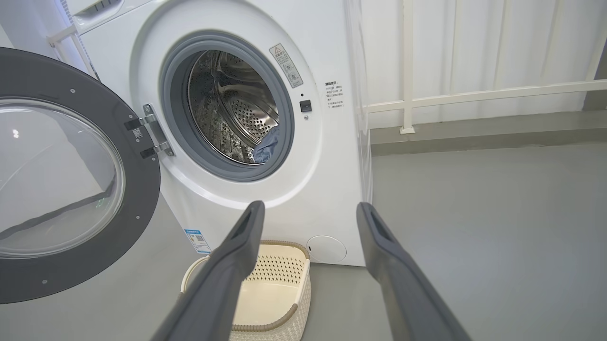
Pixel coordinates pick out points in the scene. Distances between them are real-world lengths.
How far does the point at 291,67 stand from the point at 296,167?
8.15 inches

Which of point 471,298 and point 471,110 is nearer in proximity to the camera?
point 471,298

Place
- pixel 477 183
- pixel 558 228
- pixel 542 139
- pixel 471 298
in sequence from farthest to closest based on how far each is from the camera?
1. pixel 542 139
2. pixel 477 183
3. pixel 558 228
4. pixel 471 298

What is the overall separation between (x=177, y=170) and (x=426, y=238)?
2.369 ft

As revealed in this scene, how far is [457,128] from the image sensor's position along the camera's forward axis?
1150 mm

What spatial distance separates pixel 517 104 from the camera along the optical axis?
3.582 feet

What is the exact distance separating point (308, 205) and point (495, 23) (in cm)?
111.8

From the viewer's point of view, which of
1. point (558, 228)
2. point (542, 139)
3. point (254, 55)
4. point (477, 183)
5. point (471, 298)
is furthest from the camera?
point (542, 139)

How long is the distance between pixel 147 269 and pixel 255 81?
2.425 ft

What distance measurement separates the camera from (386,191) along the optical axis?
36.59 inches

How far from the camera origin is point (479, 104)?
44.55 inches

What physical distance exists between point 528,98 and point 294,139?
1.26 m

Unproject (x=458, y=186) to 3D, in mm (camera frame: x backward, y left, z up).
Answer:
(-862, -579, -68)

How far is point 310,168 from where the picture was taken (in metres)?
0.51

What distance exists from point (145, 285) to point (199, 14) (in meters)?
0.79

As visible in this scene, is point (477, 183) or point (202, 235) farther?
point (477, 183)

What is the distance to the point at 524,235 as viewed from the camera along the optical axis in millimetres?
606

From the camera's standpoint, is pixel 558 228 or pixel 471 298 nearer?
pixel 471 298

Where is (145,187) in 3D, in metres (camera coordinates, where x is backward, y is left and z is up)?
(-0.547, 0.372, -0.044)

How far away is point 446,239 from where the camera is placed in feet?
2.15

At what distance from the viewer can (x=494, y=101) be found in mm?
1110

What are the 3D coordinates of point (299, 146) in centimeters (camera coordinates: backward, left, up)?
(-49.8, 0.7, 4.7)

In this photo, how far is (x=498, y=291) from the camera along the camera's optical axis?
494 mm
